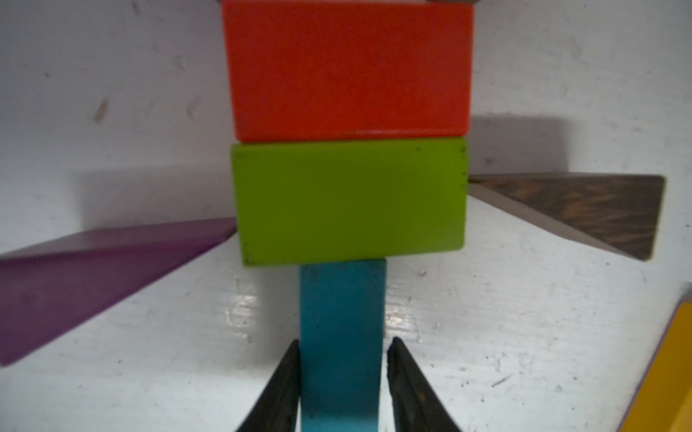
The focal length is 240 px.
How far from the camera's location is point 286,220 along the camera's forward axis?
0.06 metres

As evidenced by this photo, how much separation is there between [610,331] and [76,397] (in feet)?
0.76

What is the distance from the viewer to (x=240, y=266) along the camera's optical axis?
9.2cm

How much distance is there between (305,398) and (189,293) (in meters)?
0.06

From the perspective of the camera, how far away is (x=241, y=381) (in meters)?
0.10

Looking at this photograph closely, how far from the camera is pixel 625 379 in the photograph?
0.401 feet

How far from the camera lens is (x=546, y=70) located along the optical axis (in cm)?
9.2

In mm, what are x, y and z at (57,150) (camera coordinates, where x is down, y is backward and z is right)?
(-19, -79, -94)

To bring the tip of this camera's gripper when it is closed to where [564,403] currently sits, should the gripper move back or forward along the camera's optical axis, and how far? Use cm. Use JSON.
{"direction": "forward", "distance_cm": 2.5}

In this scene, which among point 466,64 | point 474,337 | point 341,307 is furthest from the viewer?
point 474,337

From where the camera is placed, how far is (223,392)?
100 millimetres

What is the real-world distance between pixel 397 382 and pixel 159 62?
0.12m

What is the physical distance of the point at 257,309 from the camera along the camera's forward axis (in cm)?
9.6

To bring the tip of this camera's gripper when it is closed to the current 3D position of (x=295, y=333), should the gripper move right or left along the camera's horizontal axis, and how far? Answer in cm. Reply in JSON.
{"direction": "left", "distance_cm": 2.0}

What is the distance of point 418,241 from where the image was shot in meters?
0.07

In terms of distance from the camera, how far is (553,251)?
10.6 cm

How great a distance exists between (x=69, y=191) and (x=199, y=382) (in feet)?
0.27

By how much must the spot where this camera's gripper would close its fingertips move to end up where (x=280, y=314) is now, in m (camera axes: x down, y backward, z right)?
(-0.012, -0.002, -0.026)

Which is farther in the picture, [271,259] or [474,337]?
[474,337]

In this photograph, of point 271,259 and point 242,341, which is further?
point 242,341

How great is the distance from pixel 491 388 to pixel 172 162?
0.16 meters

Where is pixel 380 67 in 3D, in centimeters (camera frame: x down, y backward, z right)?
(-3.2, -5.8, 0.9)

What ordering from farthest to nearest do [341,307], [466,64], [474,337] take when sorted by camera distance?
[474,337], [341,307], [466,64]

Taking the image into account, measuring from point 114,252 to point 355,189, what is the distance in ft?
0.20

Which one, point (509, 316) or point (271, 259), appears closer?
point (271, 259)

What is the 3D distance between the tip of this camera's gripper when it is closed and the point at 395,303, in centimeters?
2.6

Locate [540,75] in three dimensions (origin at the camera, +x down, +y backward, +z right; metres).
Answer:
(-0.048, -0.092, 0.074)
